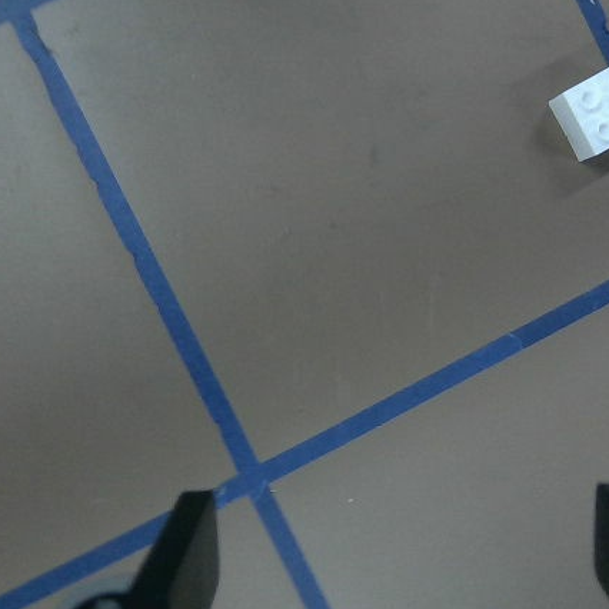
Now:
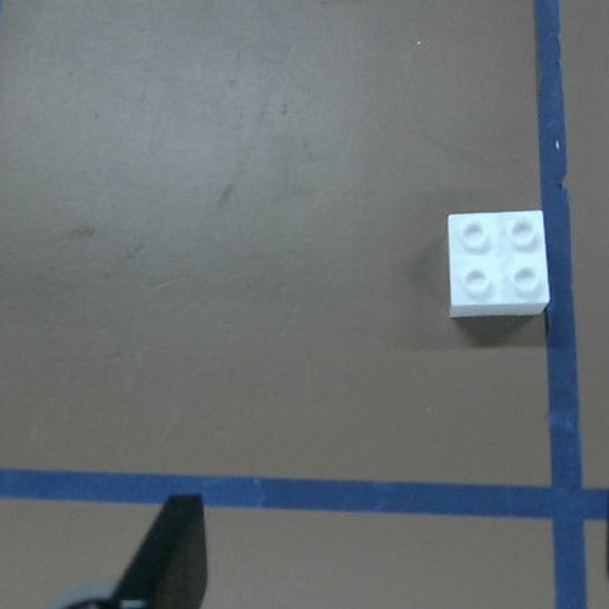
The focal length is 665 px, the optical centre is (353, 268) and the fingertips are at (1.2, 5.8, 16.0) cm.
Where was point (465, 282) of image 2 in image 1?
[599, 134]
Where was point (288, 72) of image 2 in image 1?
[360, 29]
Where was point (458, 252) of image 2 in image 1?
[583, 116]
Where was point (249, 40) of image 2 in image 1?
[314, 15]
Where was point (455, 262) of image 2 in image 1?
[585, 124]
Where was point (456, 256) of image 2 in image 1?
[583, 119]
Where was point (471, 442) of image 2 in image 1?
out of view
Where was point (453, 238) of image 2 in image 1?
[576, 107]
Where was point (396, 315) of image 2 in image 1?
[542, 178]
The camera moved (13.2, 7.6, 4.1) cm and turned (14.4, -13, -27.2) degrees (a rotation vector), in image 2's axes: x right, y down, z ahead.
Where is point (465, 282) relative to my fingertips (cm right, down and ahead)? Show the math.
Same point in image 1: (599, 134)
Lens distortion: small
Without the rotation = (599, 134) rotated by (-14.4, 13, 27.2) degrees = (785, 473)
Disparity in x = 785 - 465 = 320 px
Pixels from centre = 785 - 353 = 432 px
Depth = (focal length * move right - pixels from centre * move ahead) / disparity = (665 * 13.2 - 432 * 4.1) / 320 = (8778 - 1771.2) / 320 = 7006.8 / 320 = 21.9 cm
Right of the camera = (x - centre x) * depth / focal length = (465 - 353) * 21.9 / 665 = 3.7 cm
Down from the camera = (y - centre y) * depth / focal length = (282 - 268) * 21.9 / 665 = 0.5 cm
From the fingertips = (right, down, depth) - fingertips = (3.7, 0.5, 21.9) - (1.2, 5.8, 16.0) = (2.5, -5.3, 5.9) cm
If I closed now, would that point be between the fingertips? no
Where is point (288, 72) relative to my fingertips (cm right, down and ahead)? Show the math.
Same point in image 1: (360, 29)
Lens distortion: small
Without the rotation = (360, 29) rotated by (-14.4, 13, 27.2) degrees = (575, 258)
Disparity in x = 575 - 288 = 287 px
Pixels from centre = 575 - 353 = 222 px
Depth = (focal length * move right - pixels from centre * move ahead) / disparity = (665 * 13.2 - 222 * 4.1) / 287 = (8778 - 910.2) / 287 = 7867.8 / 287 = 27.4 cm
Right of the camera = (x - centre x) * depth / focal length = (288 - 353) * 27.4 / 665 = -2.7 cm
Down from the camera = (y - centre y) * depth / focal length = (72 - 268) * 27.4 / 665 = -8.1 cm
From the fingertips = (right, down, depth) - fingertips = (-2.7, -8.1, 27.4) - (1.2, 5.8, 16.0) = (-3.9, -13.9, 11.4) cm
If I closed now, would that point be between the fingertips? no
